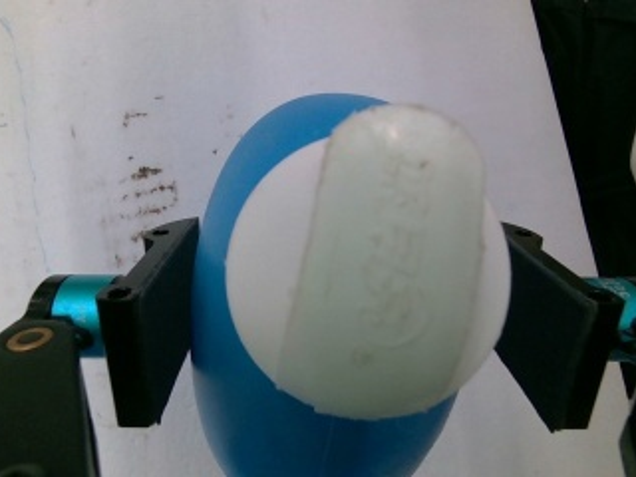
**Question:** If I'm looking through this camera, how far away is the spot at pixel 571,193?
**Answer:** 25.2 centimetres

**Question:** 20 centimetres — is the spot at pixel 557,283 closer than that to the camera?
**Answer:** Yes

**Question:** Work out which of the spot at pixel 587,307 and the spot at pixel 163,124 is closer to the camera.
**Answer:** The spot at pixel 587,307

